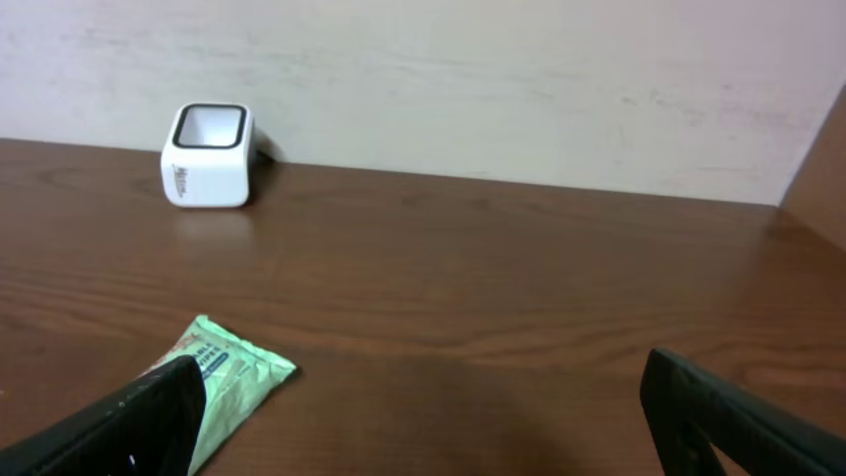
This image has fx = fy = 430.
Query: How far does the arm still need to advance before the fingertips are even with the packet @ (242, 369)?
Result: 129 mm.
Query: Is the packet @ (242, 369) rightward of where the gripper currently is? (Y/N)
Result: N.
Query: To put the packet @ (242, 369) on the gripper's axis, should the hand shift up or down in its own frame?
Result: Down.
